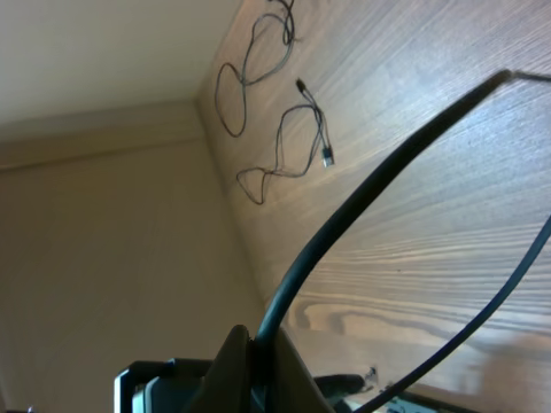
> Report the depth value at pixel (233, 186). In cm, please.
Approximately 95 cm
> Any idea how far pixel (233, 186) is from pixel (113, 352), in cm?
Approximately 48 cm
> How far apart are pixel (102, 193) and pixel (188, 277) in real space, point to point, in cm?
Approximately 29 cm
> Along the viewing direction, how far away is pixel (113, 352), in cm?
Approximately 82 cm
> in the picture how much farther away pixel (188, 277) is than pixel (339, 154)
In cm, please.
Approximately 34 cm
